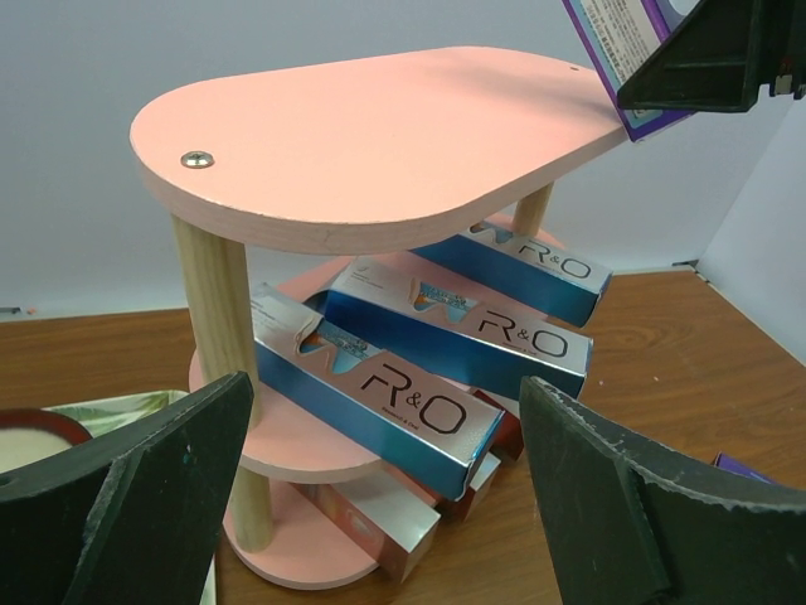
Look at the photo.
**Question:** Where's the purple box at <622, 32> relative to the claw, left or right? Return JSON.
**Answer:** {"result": "right"}

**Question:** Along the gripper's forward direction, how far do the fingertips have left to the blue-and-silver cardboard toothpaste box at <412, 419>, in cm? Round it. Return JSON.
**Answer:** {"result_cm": 6}

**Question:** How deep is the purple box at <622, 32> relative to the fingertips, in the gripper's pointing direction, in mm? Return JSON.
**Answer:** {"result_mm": 249}

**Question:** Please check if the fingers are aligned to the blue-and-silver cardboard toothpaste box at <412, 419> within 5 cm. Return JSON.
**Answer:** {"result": false}

